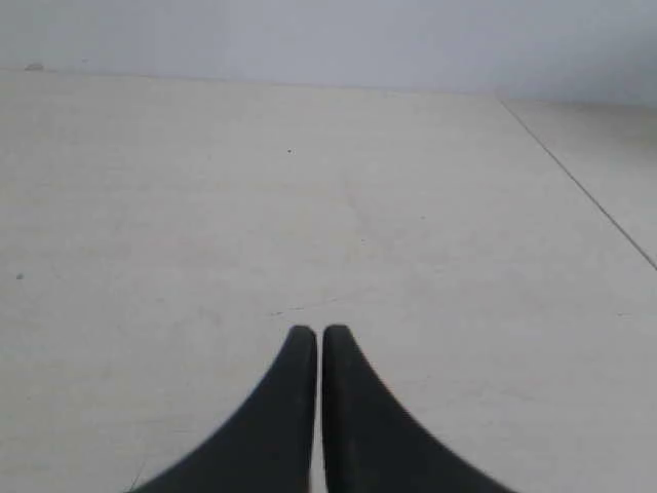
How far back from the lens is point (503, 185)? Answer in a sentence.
Measured from the camera, point (503, 185) is 0.461 metres away.

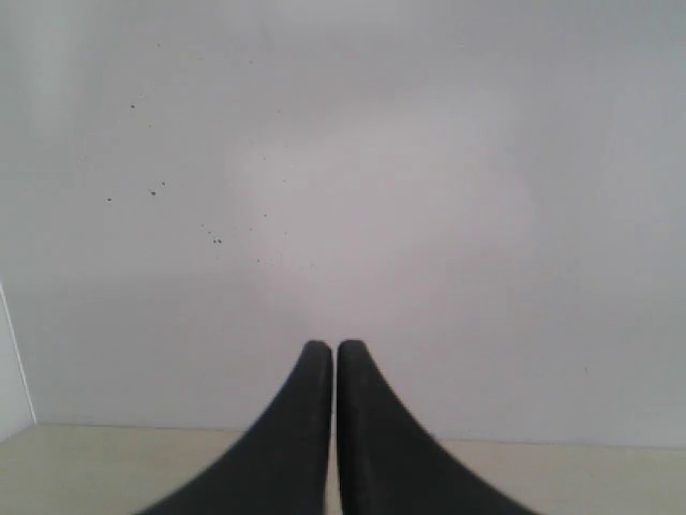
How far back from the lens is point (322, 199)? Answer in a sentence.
Measured from the camera, point (322, 199) is 0.565 metres away.

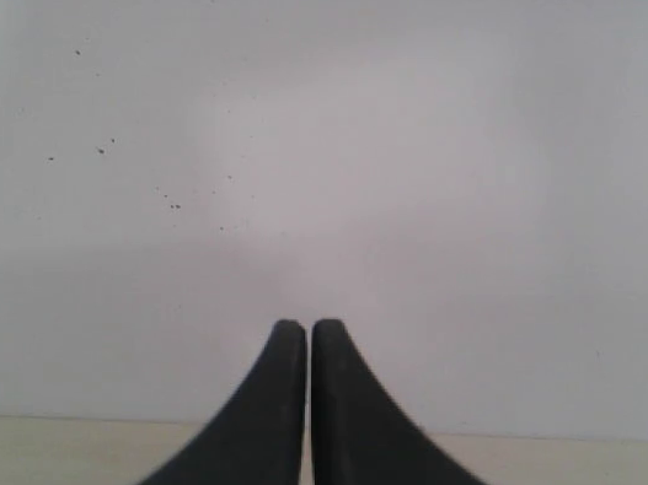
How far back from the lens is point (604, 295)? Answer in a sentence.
Measured from the camera, point (604, 295) is 0.542 metres away.

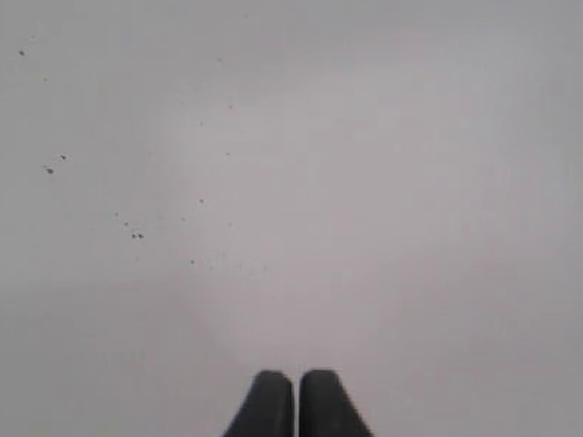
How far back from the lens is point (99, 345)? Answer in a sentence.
Measured from the camera, point (99, 345) is 0.642 metres away.

